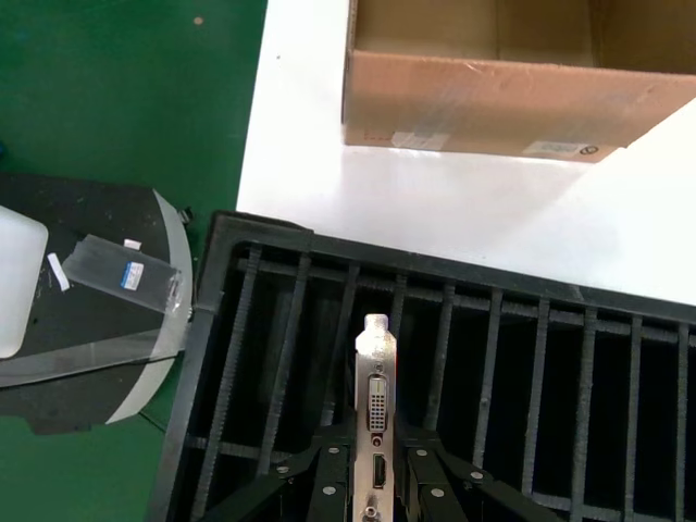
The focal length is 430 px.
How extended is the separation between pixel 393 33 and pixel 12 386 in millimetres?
956

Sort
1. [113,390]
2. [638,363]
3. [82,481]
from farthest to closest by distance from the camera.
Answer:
[82,481] > [113,390] > [638,363]

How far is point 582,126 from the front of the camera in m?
0.421

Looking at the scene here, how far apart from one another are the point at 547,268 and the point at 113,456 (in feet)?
3.668

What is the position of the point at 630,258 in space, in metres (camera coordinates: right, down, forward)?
(0.320, -0.006, 0.483)

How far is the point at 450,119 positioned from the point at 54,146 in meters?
1.200

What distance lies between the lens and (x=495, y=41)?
1.735 feet

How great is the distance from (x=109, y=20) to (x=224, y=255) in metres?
1.341

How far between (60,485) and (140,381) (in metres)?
0.453

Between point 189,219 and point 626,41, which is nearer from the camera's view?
point 626,41

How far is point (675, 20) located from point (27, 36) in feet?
5.113

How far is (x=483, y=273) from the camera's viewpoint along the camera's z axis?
323 millimetres

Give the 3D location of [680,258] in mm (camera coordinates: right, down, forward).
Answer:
(379, -6, 485)

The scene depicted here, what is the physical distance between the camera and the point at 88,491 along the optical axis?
1047mm

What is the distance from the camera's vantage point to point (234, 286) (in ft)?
1.068

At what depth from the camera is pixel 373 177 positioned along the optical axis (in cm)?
49.3

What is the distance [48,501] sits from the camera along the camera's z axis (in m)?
1.036

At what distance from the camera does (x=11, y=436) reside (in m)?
1.057

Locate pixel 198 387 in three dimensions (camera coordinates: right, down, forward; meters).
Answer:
(-0.106, 0.086, 0.295)

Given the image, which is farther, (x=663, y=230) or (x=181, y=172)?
(x=181, y=172)

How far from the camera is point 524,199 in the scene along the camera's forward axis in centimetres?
49.3

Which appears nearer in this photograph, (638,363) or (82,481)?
(638,363)

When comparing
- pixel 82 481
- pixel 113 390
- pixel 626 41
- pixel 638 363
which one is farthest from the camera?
pixel 82 481
